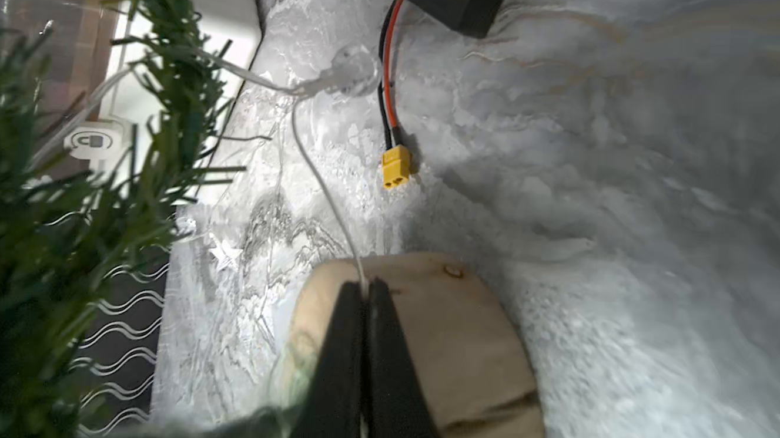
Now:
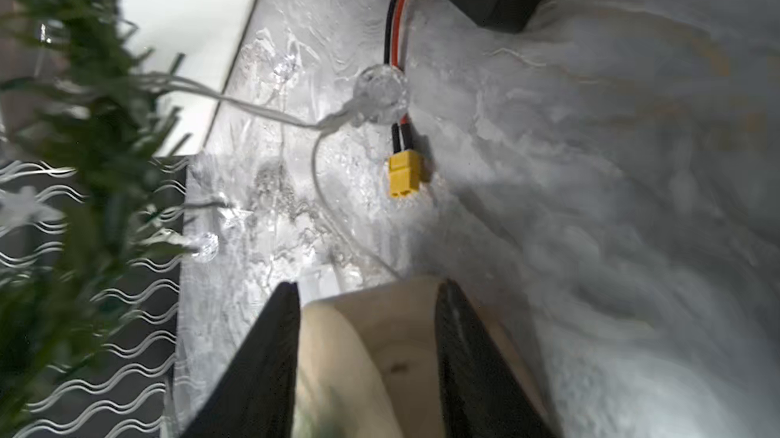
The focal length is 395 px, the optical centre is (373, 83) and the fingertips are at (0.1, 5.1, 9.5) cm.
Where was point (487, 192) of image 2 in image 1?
[465, 168]
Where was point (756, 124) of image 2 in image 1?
[640, 72]
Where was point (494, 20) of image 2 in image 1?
[464, 25]
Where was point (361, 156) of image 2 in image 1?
[357, 165]
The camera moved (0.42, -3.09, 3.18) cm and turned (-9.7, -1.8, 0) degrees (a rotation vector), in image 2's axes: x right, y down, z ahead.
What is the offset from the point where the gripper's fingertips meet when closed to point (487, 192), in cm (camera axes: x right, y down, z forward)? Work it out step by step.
Match in image 1: (465, 168)
Lens distortion: small
Corrected for the turn = (465, 168) rotated by (9.7, 1.8, 0) degrees = (476, 100)
Disparity in y = 100 - 192 = -92 px
Pixels from centre = 100 - 83 = 17 px
Depth = (focal length * move down - pixels from centre * move ahead) / disparity = (395 * (-3.09) - 17 * 3.18) / (-92) = (-1220.55 - 54.06) / (-92) = -1274.61 / (-92) = 13.9 cm
Right of the camera ≈ 4.0 cm
Down from the camera ≈ 3.6 cm
From the fingertips = (right, down, depth) - fingertips = (4.0, 3.6, 13.9) - (0.1, 5.1, 9.5) = (3.9, -1.5, 4.4) cm
Between the fingers? no
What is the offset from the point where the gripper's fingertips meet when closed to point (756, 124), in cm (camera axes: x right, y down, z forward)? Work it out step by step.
Match in image 1: (640, 72)
Lens distortion: small
Corrected for the turn = (640, 72) rotated by (9.7, 1.8, 0) degrees = (664, 3)
Disparity in y = 3 - 124 = -121 px
Pixels from centre = 3 - 83 = -80 px
Depth = (focal length * move down - pixels from centre * move ahead) / disparity = (395 * (-3.09) - (-80) * 3.18) / (-121) = (-1220.55 - (-254.4)) / (-121) = -966.15 / (-121) = 8.0 cm
Right of the camera = (x - centre x) * depth / focal length = (756 - 373) * 8.0 / 395 = 7.8 cm
Down from the camera = (y - centre y) * depth / focal length = (124 - 83) * 8.0 / 395 = 0.8 cm
From the fingertips = (right, down, depth) - fingertips = (7.8, 0.8, 8.0) - (0.1, 5.1, 9.5) = (7.7, -4.3, -1.5) cm
Between the fingers? no
